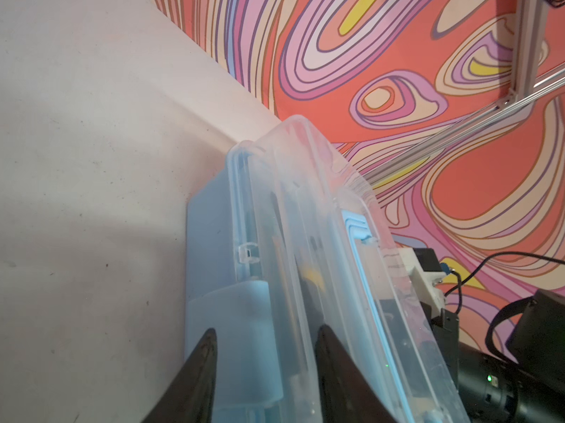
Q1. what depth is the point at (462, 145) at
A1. 0.70 m.

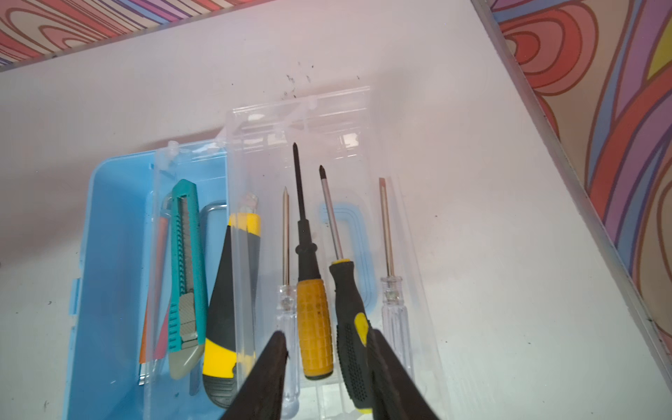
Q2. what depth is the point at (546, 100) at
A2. 0.36 m.

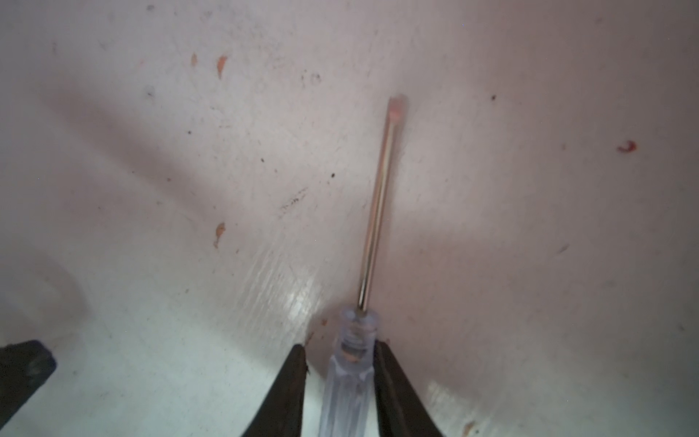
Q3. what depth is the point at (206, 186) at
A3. 0.10 m.

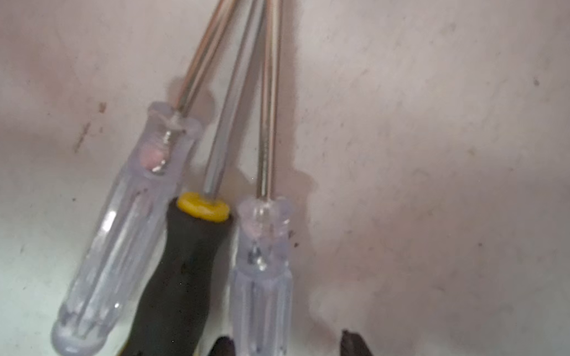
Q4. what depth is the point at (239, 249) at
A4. 0.11 m.

